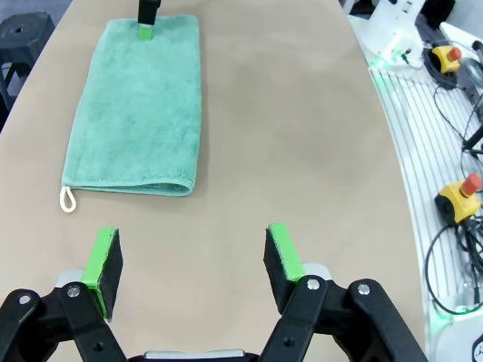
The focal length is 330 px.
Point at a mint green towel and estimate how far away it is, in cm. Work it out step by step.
Pixel: (139, 108)
Edges: (78, 106), (201, 106)
Span in the image = 201 - 78 = 123 px
Physical span: about 17.8 cm
Distance = focal length * physical span / span in the image = 330 * 17.8 / 123 = 47.8 cm
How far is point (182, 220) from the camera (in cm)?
37.7
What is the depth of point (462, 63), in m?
0.795
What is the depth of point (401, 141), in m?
0.644
